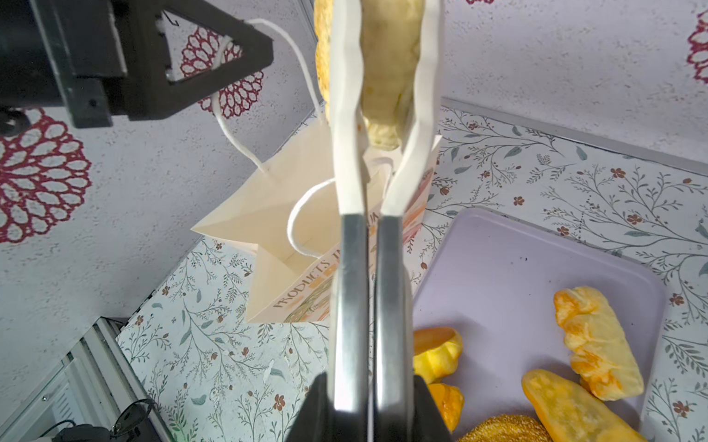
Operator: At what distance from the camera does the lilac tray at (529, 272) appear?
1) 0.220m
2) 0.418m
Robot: 2
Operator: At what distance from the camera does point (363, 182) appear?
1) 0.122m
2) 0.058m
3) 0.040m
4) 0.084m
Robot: 4
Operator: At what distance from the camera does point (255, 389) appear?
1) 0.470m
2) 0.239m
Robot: 1
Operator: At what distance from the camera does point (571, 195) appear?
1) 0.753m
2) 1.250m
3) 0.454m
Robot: 3
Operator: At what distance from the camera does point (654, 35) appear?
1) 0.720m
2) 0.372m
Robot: 2
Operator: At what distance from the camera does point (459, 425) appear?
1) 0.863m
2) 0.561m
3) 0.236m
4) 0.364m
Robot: 4
